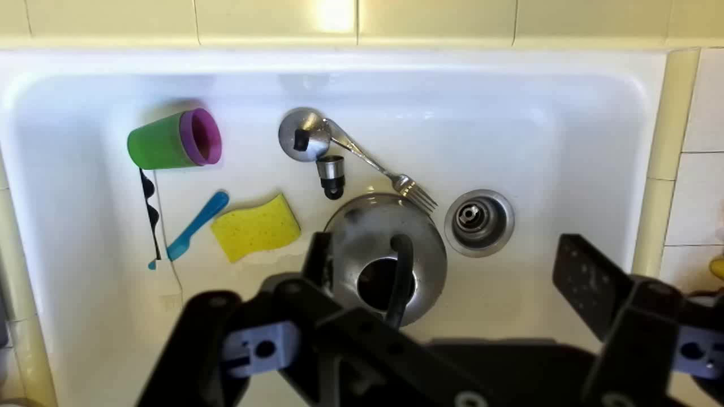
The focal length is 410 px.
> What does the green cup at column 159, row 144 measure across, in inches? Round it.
roughly 3 inches
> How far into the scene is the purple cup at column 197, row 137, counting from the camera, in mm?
Roughly 554 millimetres.
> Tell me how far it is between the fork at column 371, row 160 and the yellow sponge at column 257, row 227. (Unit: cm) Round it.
I'd say 19 centimetres.
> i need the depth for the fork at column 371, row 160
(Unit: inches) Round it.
Looks like 24 inches.
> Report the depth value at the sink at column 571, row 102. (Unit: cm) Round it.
It's about 56 centimetres away.
